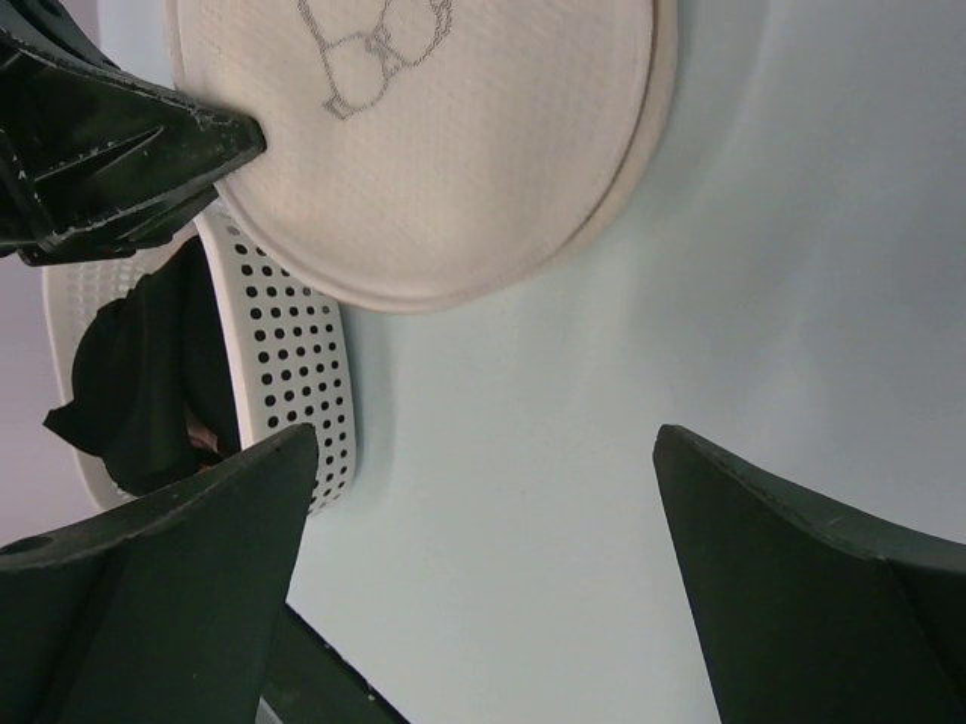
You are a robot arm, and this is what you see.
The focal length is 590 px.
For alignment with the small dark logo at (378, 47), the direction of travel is left.
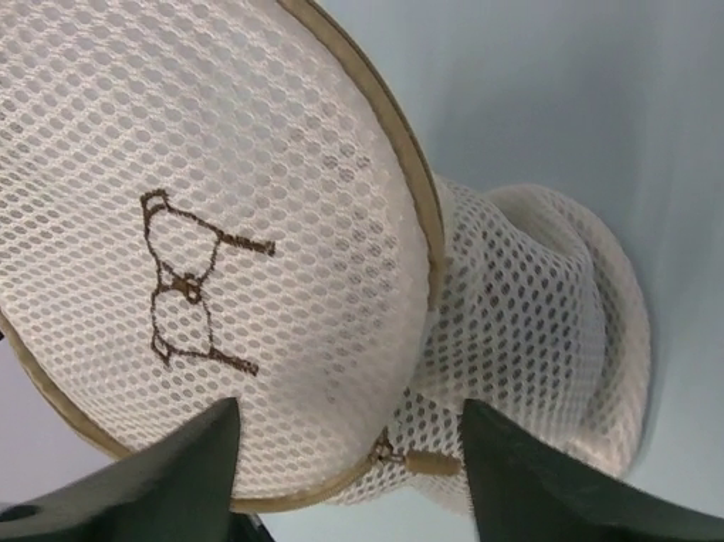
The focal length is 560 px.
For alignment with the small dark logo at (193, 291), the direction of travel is left.
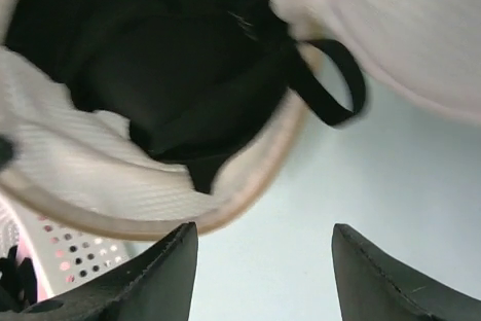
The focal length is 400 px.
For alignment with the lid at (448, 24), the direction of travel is right.
